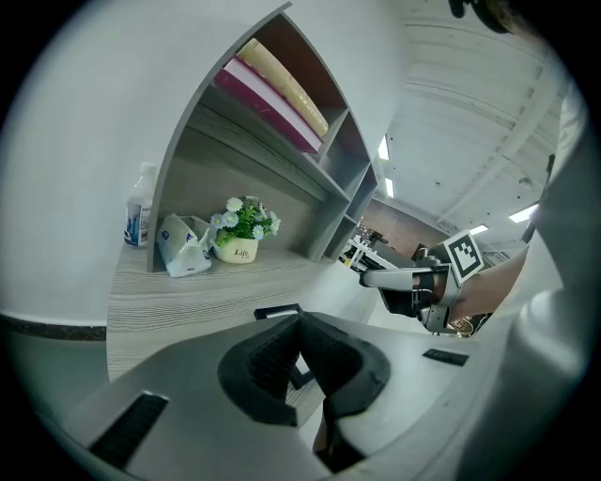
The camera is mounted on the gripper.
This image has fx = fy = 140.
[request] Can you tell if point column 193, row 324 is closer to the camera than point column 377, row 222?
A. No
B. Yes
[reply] B.
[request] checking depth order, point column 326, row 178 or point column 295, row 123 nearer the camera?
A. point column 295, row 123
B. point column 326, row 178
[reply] A.
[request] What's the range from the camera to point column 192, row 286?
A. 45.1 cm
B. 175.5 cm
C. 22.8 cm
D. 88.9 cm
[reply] C.
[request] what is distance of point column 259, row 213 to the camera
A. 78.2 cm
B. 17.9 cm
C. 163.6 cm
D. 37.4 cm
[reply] D.
